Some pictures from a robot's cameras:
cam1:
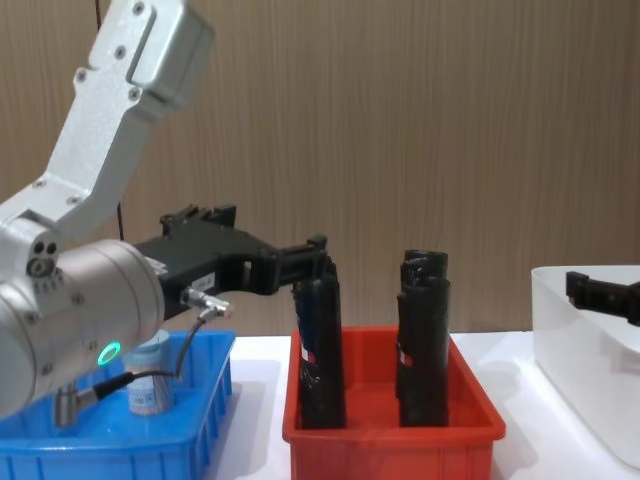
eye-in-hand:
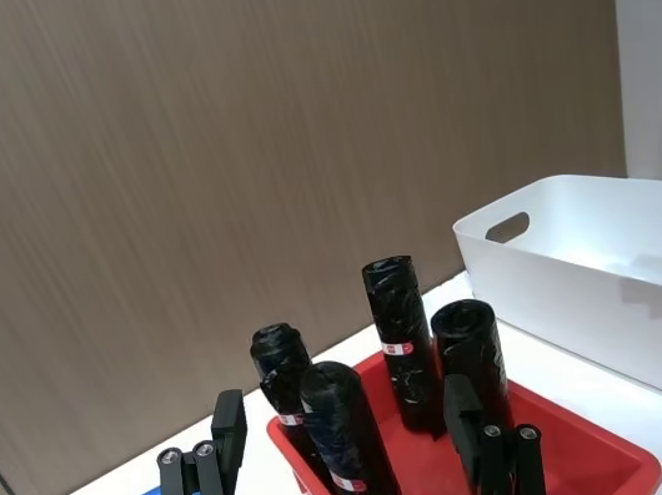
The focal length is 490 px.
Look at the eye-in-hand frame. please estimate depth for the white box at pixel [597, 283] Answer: ~424 mm
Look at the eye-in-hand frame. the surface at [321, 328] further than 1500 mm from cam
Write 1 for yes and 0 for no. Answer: 0
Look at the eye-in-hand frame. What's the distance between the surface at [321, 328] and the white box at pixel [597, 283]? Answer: ~332 mm
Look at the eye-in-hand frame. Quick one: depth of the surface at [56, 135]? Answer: ~456 mm
